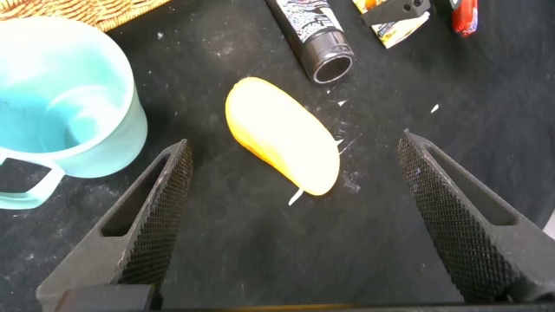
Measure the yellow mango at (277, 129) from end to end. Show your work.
Actual size ~ 11.5 cm
Endpoints: (229, 93), (337, 173)
Apparent size = sqrt((337 - 229)**2 + (173 - 93)**2) = 134 px
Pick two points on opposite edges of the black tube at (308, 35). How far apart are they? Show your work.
Actual size ~ 5.1 cm
Endpoints: (290, 46), (336, 20)
Apparent size = sqrt((336 - 290)**2 + (46 - 20)**2) = 53 px
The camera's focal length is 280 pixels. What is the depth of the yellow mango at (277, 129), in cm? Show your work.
Distance from the camera = focal length * actual size / apparent size = 280 * 11.5 / 134 = 24.0 cm
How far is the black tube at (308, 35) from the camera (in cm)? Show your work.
Distance from the camera = focal length * actual size / apparent size = 280 * 5.1 / 53 = 26.9 cm
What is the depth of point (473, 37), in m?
0.392
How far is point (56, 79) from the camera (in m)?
0.188
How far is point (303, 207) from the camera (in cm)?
26.2
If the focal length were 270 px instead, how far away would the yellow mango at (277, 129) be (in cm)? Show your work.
Distance from the camera = focal length * actual size / apparent size = 270 * 11.5 / 134 = 23.2 cm
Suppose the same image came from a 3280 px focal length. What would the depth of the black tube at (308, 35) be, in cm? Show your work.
Distance from the camera = focal length * actual size / apparent size = 3280 * 5.1 / 53 = 315.6 cm
